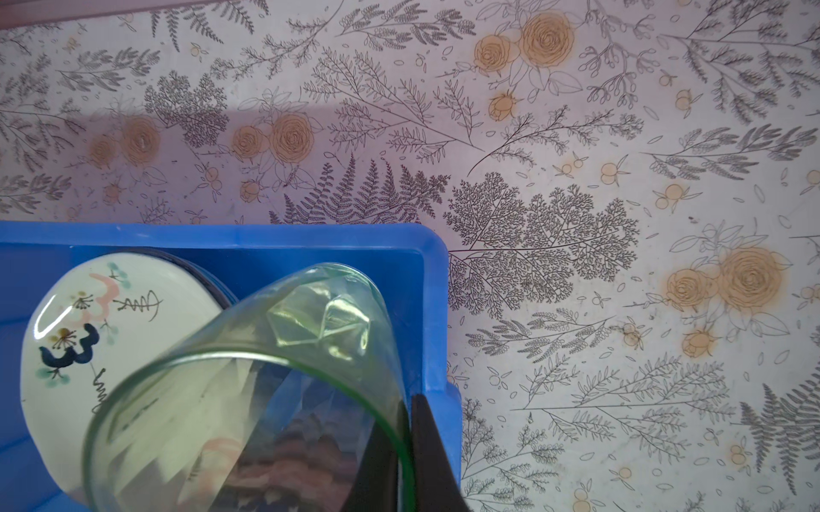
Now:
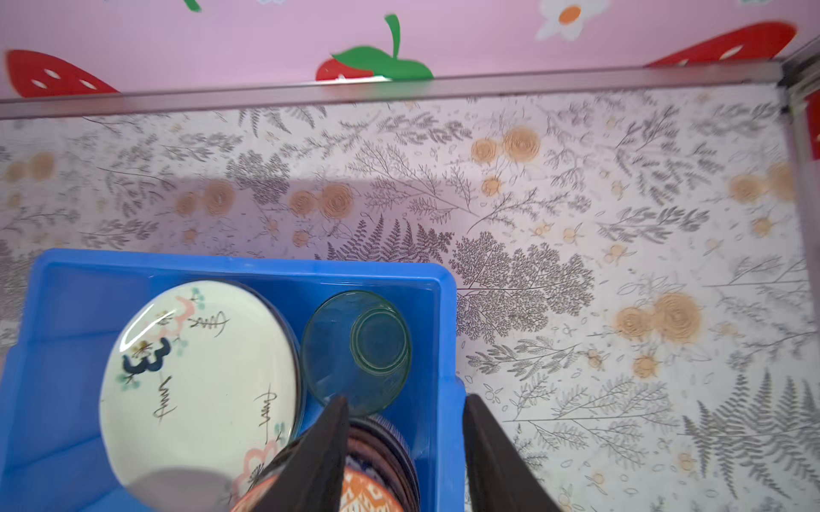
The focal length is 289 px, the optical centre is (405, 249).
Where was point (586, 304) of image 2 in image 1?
[625, 265]
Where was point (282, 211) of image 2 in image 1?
[222, 156]
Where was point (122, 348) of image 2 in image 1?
[37, 338]
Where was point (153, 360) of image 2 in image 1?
[80, 350]
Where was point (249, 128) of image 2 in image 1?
[167, 39]
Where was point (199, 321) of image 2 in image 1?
[127, 303]
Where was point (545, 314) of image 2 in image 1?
[569, 280]
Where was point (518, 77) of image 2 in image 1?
out of view
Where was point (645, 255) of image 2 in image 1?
[714, 197]
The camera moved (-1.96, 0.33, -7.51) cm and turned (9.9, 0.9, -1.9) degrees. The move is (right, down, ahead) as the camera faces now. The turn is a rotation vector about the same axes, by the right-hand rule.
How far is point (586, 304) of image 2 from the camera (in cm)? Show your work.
Same point in image 1: (625, 265)
Lens distortion: small
With the camera's turn undone = (625, 265) rotated by (-9.9, -0.9, 1.9) degrees = (622, 323)
Parallax in x = 622 - 586 = 36 px
Pixels from centre = 622 - 405 = 217 px
Depth = (focal length * move right - pixels from centre * move ahead) / parallax = (289 * (-1.96) - 217 * (-7.51)) / 36 = (-566.44 - (-1629.67)) / 36 = 1063.23 / 36 = 29.5 cm
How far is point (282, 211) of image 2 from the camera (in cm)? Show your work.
Same point in image 1: (222, 156)
Lens distortion: small
With the camera's turn undone = (222, 156) rotated by (-9.9, -0.9, 1.9) degrees = (226, 202)
Parallax in x = 226 - 282 = -56 px
Pixels from centre = 226 - 405 = -179 px
Depth = (focal length * move right - pixels from centre * move ahead) / parallax = (289 * (-1.96) - (-179) * (-7.51)) / (-56) = (-566.44 - 1344.29) / (-56) = -1910.73 / (-56) = 34.1 cm
